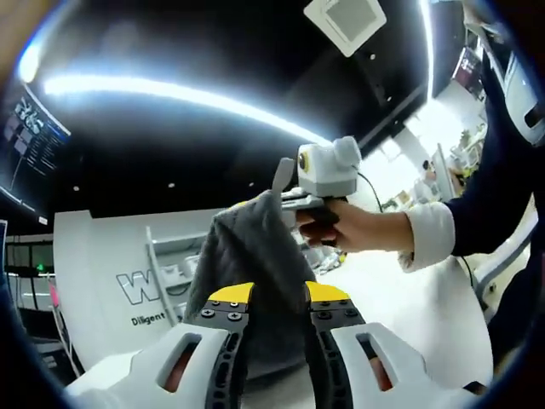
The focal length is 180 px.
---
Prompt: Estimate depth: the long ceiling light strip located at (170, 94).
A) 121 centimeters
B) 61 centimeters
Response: A) 121 centimeters

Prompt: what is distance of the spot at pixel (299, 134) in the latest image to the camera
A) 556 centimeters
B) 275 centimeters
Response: B) 275 centimeters

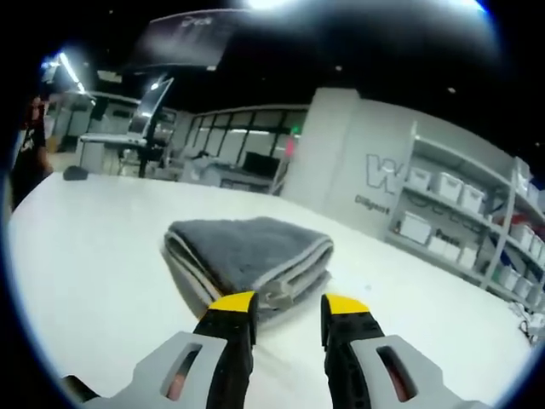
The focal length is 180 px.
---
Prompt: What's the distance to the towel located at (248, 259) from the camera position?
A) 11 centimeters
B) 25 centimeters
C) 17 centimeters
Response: C) 17 centimeters

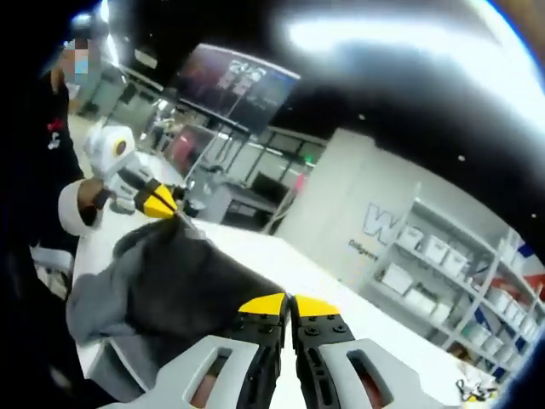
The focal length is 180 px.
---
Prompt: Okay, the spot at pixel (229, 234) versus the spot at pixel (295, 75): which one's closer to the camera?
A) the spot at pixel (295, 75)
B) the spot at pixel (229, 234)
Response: A) the spot at pixel (295, 75)

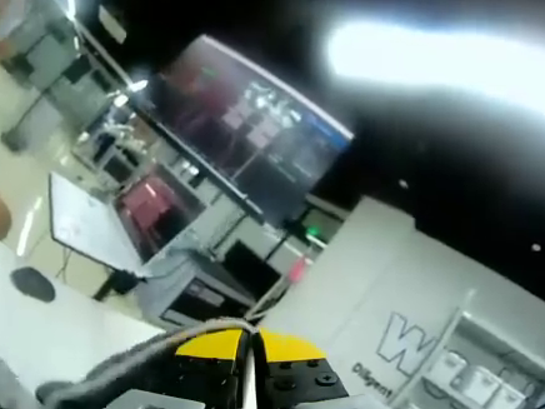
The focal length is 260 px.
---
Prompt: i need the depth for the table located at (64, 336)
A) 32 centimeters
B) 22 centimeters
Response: A) 32 centimeters

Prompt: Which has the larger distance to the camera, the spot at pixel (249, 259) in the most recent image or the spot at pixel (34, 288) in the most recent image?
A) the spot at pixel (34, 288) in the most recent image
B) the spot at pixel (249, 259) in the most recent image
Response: B) the spot at pixel (249, 259) in the most recent image

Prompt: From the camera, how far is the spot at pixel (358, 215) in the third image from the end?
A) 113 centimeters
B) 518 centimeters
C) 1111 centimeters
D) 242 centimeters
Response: D) 242 centimeters

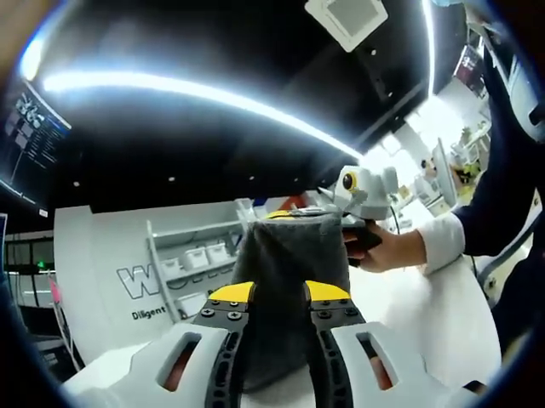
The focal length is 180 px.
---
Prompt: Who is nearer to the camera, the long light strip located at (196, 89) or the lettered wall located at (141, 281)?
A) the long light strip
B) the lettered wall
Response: A) the long light strip

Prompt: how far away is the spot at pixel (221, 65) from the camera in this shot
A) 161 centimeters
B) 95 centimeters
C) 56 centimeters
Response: A) 161 centimeters

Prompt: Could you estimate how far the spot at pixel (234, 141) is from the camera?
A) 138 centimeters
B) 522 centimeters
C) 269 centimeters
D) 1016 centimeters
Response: C) 269 centimeters

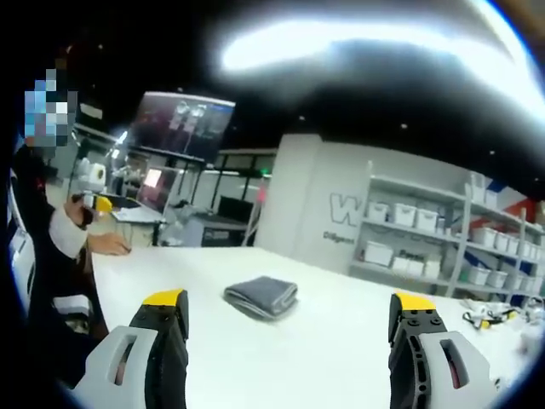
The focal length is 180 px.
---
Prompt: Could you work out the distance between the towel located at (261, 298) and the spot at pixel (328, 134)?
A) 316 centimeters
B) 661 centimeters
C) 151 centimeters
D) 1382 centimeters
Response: A) 316 centimeters

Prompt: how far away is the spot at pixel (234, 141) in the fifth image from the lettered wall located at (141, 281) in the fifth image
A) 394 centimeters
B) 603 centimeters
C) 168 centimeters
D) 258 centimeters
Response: D) 258 centimeters

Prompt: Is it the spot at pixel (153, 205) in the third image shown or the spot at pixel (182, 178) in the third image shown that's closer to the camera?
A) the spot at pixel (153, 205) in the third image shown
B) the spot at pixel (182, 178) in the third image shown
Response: A) the spot at pixel (153, 205) in the third image shown

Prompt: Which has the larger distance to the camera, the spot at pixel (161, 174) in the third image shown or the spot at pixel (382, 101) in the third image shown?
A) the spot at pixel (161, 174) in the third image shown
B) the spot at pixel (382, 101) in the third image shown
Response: B) the spot at pixel (382, 101) in the third image shown

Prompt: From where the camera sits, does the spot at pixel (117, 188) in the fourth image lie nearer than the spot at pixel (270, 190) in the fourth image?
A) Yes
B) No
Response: B) No

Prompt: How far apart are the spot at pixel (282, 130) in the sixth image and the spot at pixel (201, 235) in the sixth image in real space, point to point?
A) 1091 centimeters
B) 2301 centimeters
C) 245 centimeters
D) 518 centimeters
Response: C) 245 centimeters

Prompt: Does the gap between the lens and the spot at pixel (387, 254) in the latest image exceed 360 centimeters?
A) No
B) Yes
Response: A) No

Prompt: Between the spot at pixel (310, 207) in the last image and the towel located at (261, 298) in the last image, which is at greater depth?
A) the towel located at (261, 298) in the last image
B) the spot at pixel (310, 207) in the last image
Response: B) the spot at pixel (310, 207) in the last image

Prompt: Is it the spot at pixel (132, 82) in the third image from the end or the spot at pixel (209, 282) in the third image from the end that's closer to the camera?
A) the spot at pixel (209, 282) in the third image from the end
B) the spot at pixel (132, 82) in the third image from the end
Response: A) the spot at pixel (209, 282) in the third image from the end

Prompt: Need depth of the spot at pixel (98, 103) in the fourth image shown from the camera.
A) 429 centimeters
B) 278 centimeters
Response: A) 429 centimeters

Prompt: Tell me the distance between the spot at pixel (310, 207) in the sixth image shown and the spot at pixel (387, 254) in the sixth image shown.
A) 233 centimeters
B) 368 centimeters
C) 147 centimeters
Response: C) 147 centimeters

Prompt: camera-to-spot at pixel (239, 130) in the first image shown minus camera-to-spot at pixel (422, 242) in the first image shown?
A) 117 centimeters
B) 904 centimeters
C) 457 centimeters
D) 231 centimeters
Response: D) 231 centimeters

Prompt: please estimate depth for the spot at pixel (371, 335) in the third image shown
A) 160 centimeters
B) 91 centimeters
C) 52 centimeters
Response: C) 52 centimeters

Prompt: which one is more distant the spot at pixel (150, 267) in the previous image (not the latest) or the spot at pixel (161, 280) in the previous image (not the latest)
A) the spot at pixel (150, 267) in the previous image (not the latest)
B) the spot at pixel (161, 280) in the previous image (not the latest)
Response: A) the spot at pixel (150, 267) in the previous image (not the latest)

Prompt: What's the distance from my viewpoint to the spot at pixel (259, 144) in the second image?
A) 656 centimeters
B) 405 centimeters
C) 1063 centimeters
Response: B) 405 centimeters

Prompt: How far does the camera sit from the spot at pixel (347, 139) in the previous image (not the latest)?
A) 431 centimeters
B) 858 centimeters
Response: A) 431 centimeters

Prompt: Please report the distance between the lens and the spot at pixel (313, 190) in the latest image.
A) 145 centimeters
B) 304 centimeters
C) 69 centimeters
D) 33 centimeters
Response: B) 304 centimeters

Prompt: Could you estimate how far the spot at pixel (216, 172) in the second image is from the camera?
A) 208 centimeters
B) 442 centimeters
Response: A) 208 centimeters

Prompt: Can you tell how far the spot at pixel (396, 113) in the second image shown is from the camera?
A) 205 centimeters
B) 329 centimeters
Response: A) 205 centimeters

